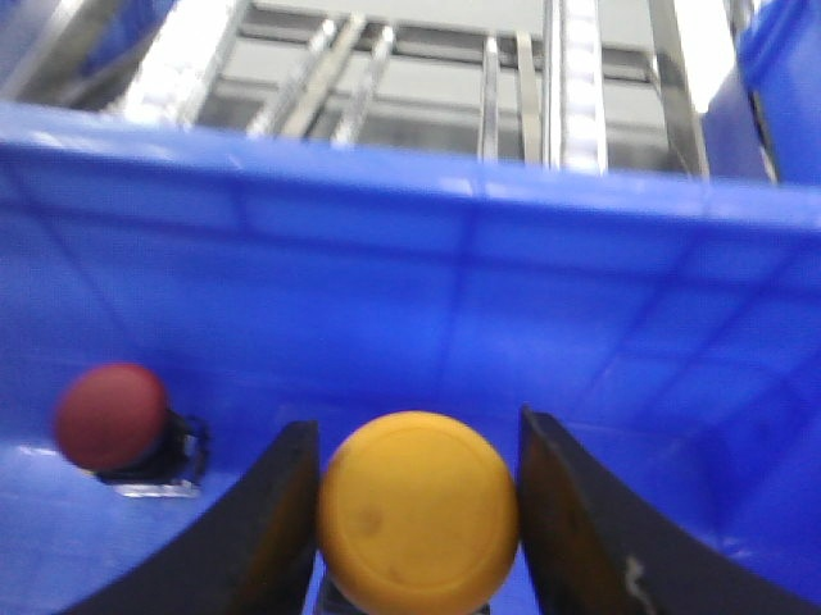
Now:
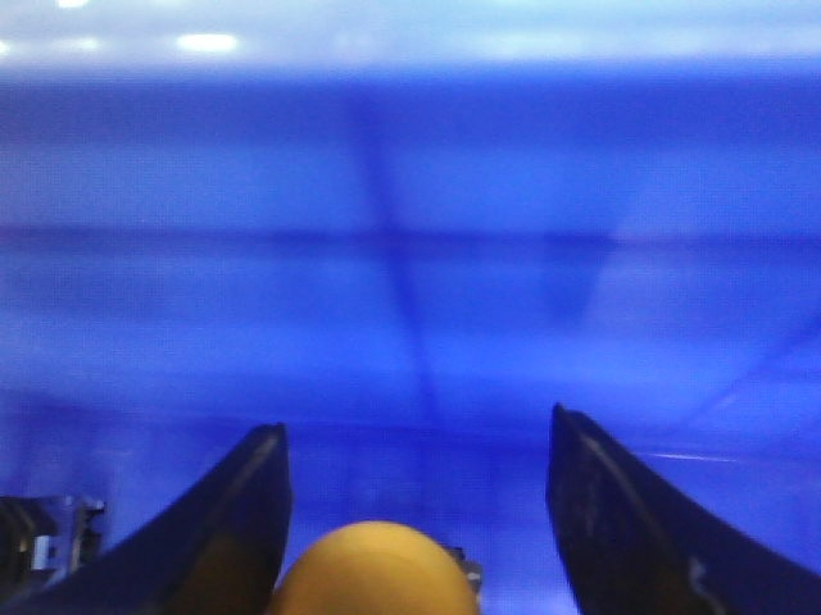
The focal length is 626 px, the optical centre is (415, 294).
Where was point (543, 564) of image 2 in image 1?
hidden
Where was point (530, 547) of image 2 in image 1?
hidden
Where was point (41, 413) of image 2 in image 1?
[168, 372]
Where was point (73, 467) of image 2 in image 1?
[189, 408]
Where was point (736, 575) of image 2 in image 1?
on the gripper
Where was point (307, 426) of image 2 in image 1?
[350, 391]
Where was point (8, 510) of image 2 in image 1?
[175, 415]
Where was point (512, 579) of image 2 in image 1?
hidden
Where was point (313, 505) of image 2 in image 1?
hidden
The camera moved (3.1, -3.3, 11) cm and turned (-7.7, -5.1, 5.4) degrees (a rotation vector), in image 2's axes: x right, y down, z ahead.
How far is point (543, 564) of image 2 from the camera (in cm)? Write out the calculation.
Match in image 1: hidden, so can't triangulate
Depth ≈ 17.4 cm
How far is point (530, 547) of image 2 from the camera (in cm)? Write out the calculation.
Match in image 1: hidden, so can't triangulate
Depth ≈ 17.6 cm
